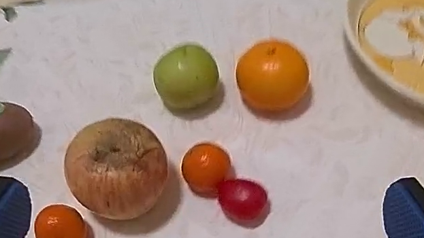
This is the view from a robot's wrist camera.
Q1. how wide would u say the orange near [271, 75] is
(a) 0.058m
(b) 0.012m
(c) 0.128m
(d) 0.027m
A1. (a)

Q2. I'm trying to figure out if the kiwi near [0, 132] or the wrinkled apple near [115, 169] is closer to the camera. Which?
(a) the wrinkled apple
(b) the kiwi
A2. (a)

Q3. What's the minimum gripper opening that fits around the wrinkled apple near [115, 169]?
(a) 0.250m
(b) 0.470m
(c) 0.133m
(d) 0.070m
A3. (d)

Q4. Could you estimate how far the orange near [271, 75] is from the camera?
(a) 0.307m
(b) 0.499m
A4. (a)

